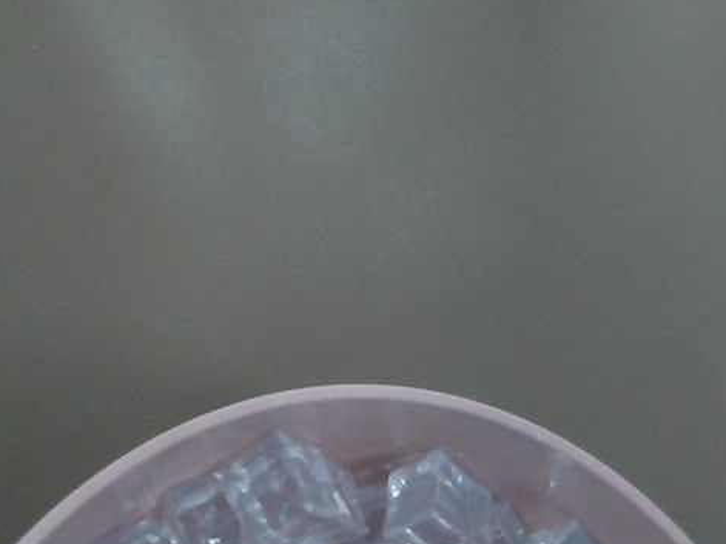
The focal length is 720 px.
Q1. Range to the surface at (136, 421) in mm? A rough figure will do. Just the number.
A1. 253

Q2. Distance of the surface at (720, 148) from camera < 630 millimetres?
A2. Yes

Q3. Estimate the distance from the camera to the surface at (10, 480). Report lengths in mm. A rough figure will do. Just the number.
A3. 236

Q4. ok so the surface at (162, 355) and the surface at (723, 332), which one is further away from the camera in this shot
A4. surface at (723, 332)

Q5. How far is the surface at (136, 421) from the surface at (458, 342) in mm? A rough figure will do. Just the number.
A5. 129

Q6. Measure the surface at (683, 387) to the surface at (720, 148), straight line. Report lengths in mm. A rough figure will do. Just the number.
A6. 129

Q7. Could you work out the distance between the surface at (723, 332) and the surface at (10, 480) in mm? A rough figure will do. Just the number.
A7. 295

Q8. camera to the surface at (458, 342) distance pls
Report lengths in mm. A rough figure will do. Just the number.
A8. 293

